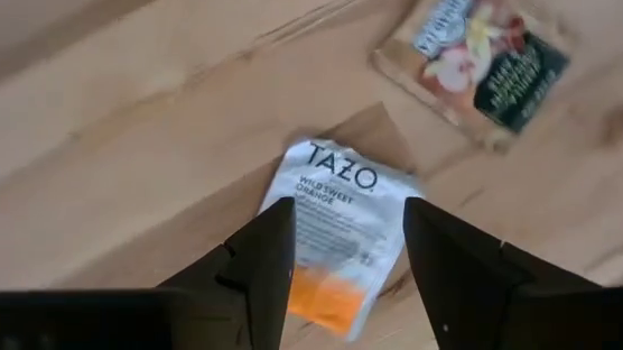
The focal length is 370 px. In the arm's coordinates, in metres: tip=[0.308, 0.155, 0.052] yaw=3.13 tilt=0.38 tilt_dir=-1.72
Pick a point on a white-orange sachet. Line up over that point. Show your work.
White-orange sachet: pixel (337, 215)
Spot straight below the gripper: (338, 192)
Error right in the picture ≈ 0.000 m
Error up in the picture ≈ -0.010 m
Picture right, in the arm's axes = (cos(yaw), sin(yaw)) = (cos(3.13), sin(3.13)) = (-1.000, 0.012)
Picture up, in the arm's axes = (-sin(yaw), cos(yaw)) = (-0.012, -1.000)
Move = error right × picture right + error up × picture up = 0.000 × (-1.000, 0.012) + (-0.010) × (-0.012, -1.000) = (0.000, 0.010) m
Target = tip + move = (0.308, 0.155) + (0.000, 0.010) = (0.308, 0.165) m
Distance to move = √(0.000² + 0.010²) = 0.010 m
Lined up to begin with (within 0.02 m)? 0.010 < 0.02, so yes
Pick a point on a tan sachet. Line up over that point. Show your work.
Tan sachet: pixel (477, 53)
Spot straight below the gripper: (338, 192)
Error right in the picture ≈ 0.065 m
Error up in the picture ≈ 0.066 m
Picture right, in the arm's axes = (cos(yaw), sin(yaw)) = (cos(3.13), sin(3.13)) = (-1.000, 0.012)
Picture up, in the arm's axes = (-sin(yaw), cos(yaw)) = (-0.012, -1.000)
Move = error right × picture right + error up × picture up = 0.065 × (-1.000, 0.012) + 0.066 × (-0.012, -1.000) = (-0.066, -0.065) m
Target = tip + move = (0.308, 0.155) + (-0.066, -0.065) = (0.242, 0.090) m
Distance to move = √((-0.066)² + (-0.065)²) = 0.093 m
Lined up to begin with (within 0.02 m)? 0.093 ≥ 0.02, so no
